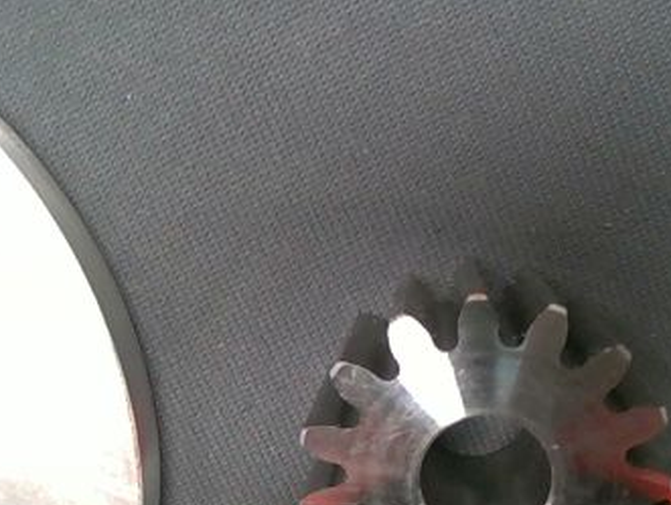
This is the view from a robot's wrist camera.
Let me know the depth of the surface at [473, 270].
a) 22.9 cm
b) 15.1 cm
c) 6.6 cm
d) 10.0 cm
d
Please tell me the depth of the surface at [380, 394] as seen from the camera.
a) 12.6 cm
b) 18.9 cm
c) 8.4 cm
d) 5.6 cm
c
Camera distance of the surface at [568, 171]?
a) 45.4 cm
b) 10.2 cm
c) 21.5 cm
b
